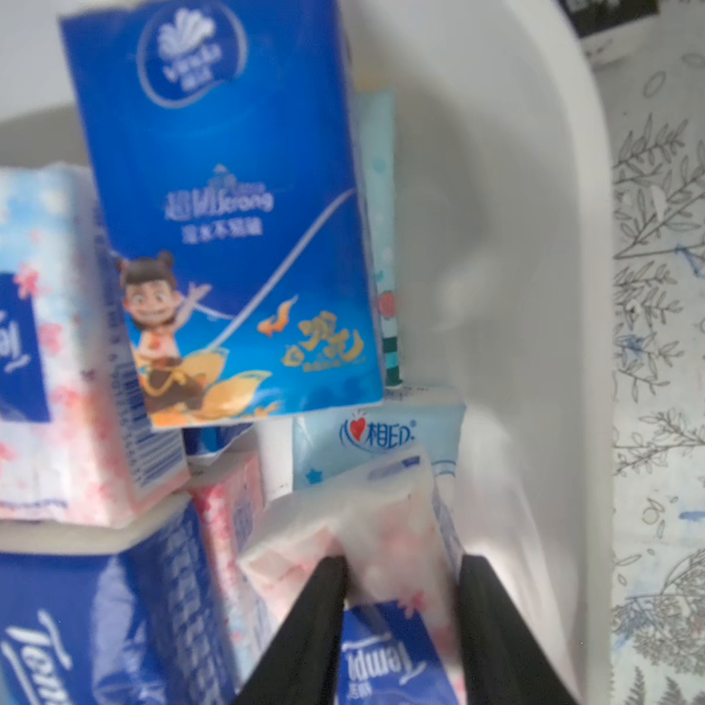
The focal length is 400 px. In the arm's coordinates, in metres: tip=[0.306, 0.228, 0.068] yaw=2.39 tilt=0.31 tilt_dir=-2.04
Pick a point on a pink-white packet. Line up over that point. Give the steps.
Pink-white packet: at (369, 524)
Going straight down, the gripper lands at: (404, 578)
Gap right in the image ≈ -0.007 m
Gap up in the image ≈ 0.017 m
Image right, in the arm's axes = (cos(yaw), sin(yaw)) = (cos(2.39), sin(2.39)) = (-0.731, 0.683)
Image up, in the arm's axes = (-sin(yaw), cos(yaw)) = (-0.683, -0.731)
Move = gap right · image right + gap up · image up = -0.007 · (-0.731, 0.683) + 0.017 · (-0.683, -0.731) = (-0.006, -0.017) m
New position = tip + move = (0.306, 0.228) + (-0.006, -0.017) = (0.300, 0.211) m
Length of the move = √((-0.006)² + (-0.017)²) = 0.018 m
Lined up already (within 0.02 m)? 0.018 < 0.02, so yes
